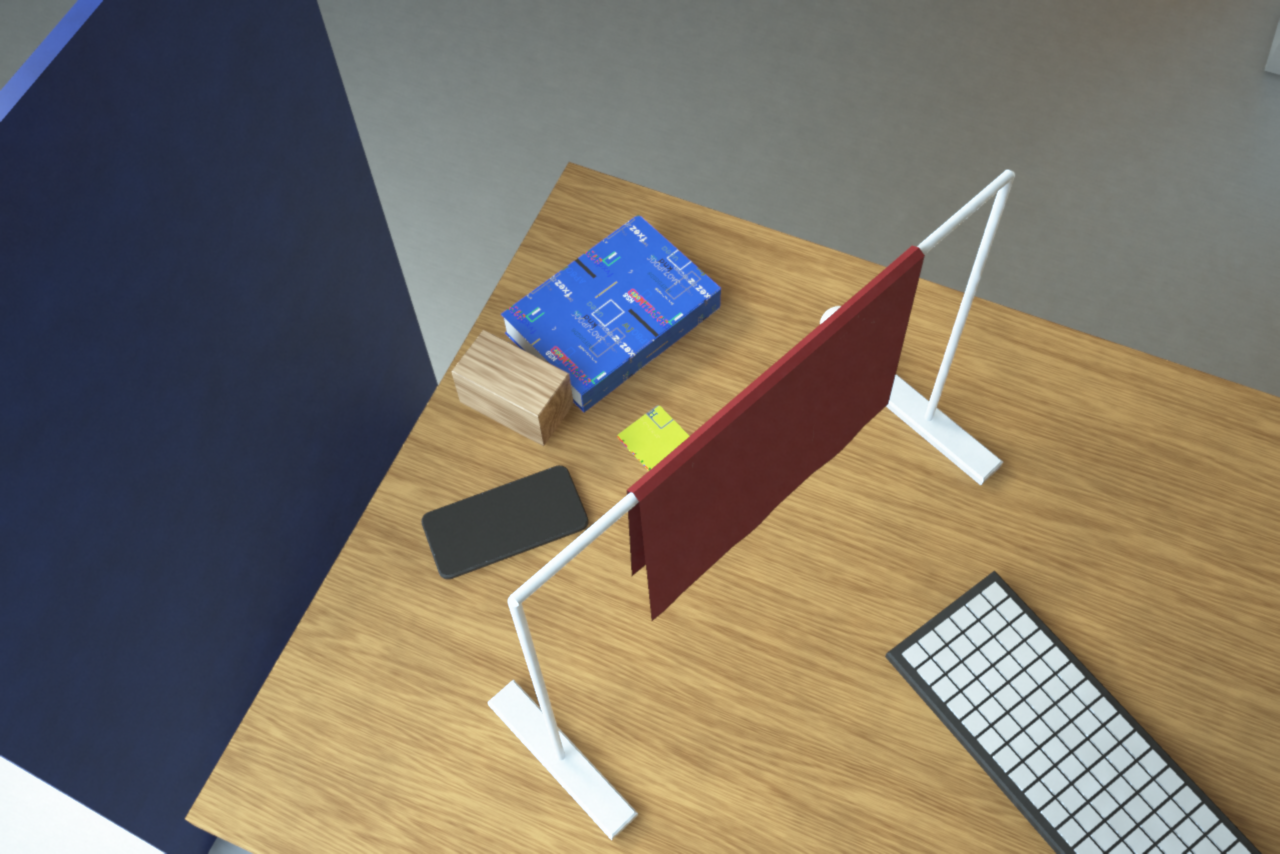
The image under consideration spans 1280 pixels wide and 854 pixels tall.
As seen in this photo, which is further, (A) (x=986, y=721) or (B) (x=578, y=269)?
(B) (x=578, y=269)

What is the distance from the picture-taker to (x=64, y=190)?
46.36 inches

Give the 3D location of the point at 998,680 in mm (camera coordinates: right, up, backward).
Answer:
(311, -220, -1173)

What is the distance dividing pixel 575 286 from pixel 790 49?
4.879 feet

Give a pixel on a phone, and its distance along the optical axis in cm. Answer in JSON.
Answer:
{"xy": [504, 522], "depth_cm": 126.7}

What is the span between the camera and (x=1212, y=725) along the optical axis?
116.6 cm

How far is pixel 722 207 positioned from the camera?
248.9cm

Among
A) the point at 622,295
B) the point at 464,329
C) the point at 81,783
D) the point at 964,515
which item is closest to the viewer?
the point at 964,515

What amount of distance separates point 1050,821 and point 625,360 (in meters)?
0.563

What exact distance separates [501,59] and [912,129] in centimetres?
81.5

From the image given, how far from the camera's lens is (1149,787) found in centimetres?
112.6

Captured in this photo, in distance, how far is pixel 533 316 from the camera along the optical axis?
1.343 m

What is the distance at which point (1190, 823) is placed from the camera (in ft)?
3.646

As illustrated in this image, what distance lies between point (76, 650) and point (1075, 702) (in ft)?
3.343

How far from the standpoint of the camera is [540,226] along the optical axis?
1440 mm

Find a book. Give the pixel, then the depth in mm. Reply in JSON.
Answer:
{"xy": [613, 310], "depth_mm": 1344}

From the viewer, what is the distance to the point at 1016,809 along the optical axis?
113.7 centimetres

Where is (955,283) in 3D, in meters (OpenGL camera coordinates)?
(0.559, 0.254, -2.395)

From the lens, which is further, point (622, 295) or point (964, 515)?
point (622, 295)
